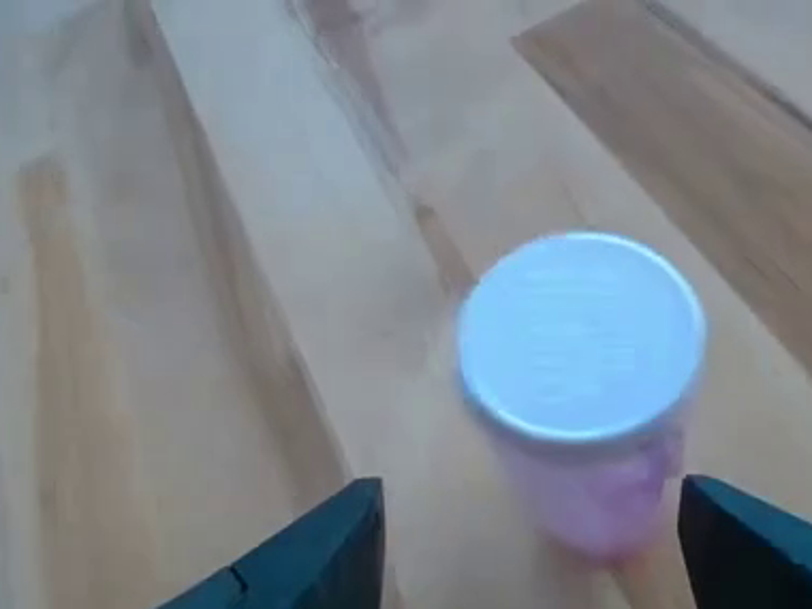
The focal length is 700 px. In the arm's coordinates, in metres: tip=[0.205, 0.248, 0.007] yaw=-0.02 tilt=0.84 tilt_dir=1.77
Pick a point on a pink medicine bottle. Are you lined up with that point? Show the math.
Pink medicine bottle: at (582, 385)
Spot straight below the gripper: (544, 504)
Error right in the picture ≈ 0.011 m
Error up in the picture ≈ 0.000 m
Picture right, in the arm's axes = (cos(yaw), sin(yaw)) = (cos(-0.02), sin(-0.02)) = (1.000, -0.020)
Picture up, in the arm's axes = (-sin(yaw), cos(yaw)) = (0.020, 1.000)
Move = error right × picture right + error up × picture up = 0.011 × (1.000, -0.020) + 0.000 × (0.020, 1.000) = (0.011, 0.000) m
Target = tip + move = (0.205, 0.248) + (0.011, 0.000) = (0.216, 0.248) m
Length of the move = √(0.011² + 0.000²) = 0.011 m
Lined up (within 0.02 m)? 0.011 < 0.02, so yes
